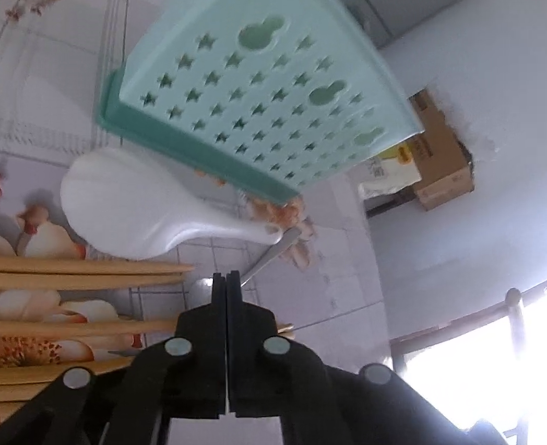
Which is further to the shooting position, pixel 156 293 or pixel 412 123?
pixel 412 123

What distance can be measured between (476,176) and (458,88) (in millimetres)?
505

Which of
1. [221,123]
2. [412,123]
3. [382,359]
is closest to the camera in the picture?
[221,123]

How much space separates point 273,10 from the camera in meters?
0.120

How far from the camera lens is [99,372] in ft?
0.369

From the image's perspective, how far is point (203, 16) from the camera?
11.9 cm

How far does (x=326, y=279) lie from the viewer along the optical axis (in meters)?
0.309

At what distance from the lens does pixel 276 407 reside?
0.070m

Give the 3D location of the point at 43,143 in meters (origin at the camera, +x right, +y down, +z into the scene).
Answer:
(-0.115, -0.039, 0.128)

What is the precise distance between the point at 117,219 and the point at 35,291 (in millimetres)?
58

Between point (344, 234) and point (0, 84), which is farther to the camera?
point (344, 234)

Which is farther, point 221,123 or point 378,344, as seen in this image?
point 378,344

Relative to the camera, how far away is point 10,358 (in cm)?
8.5

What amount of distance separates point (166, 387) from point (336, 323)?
0.253m

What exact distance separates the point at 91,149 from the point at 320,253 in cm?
23.3

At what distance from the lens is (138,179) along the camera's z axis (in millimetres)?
169

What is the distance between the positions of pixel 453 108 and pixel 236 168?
1424mm

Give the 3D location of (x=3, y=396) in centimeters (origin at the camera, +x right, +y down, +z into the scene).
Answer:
(-9.8, 7.0, 7.6)

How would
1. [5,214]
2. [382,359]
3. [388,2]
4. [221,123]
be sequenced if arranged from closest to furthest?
1. [5,214]
2. [221,123]
3. [382,359]
4. [388,2]

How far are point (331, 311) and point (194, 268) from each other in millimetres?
162

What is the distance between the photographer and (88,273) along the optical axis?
0.128 m

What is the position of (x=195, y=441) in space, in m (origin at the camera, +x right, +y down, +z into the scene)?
(-0.035, 0.115, 0.135)

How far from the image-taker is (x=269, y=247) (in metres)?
0.252
